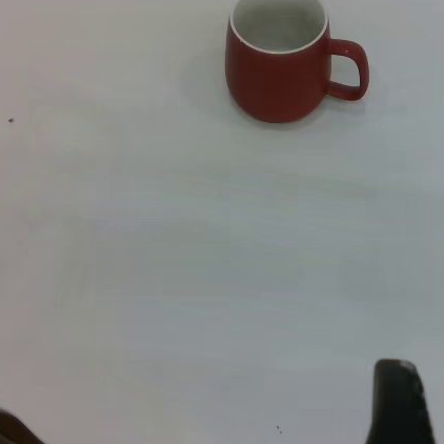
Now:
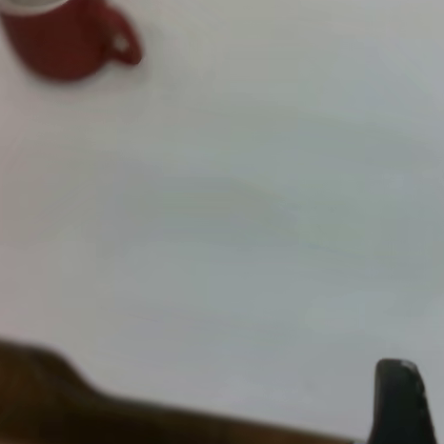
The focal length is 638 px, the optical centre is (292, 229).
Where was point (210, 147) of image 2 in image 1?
[163, 188]
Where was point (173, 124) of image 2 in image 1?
[122, 167]
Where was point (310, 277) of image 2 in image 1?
[273, 316]
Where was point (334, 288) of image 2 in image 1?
[298, 326]
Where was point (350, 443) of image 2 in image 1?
out of view
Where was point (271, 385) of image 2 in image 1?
[238, 434]
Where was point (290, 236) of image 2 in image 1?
[250, 274]
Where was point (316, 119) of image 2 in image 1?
[270, 154]
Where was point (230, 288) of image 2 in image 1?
[190, 333]
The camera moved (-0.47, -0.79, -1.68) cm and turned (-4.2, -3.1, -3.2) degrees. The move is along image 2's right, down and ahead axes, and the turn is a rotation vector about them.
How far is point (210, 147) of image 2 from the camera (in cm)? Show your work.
Match in image 1: (163, 188)
Lens distortion: small
Corrected for the turn = (163, 188) rotated by (4.2, 3.1, 3.2) degrees = (201, 135)
Shift in y = 135 - 147 = -12 px
Pixels from centre = 135 - 229 = -94 px
Depth = (focal length * move down - pixels from centre * move ahead) / shift = (638 * (-0.79) - (-94) * (-1.68)) / (-12) = (-504.02 - 157.92) / (-12) = -661.94 / (-12) = 55.2 cm
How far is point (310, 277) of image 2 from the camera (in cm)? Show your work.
Match in image 1: (273, 316)
Lens distortion: small
Corrected for the turn = (273, 316) rotated by (4.2, 3.1, 3.2) degrees = (304, 269)
Shift in y = 269 - 277 = -8 px, too small to triangulate
Estimated depth ≈ 50.3 cm
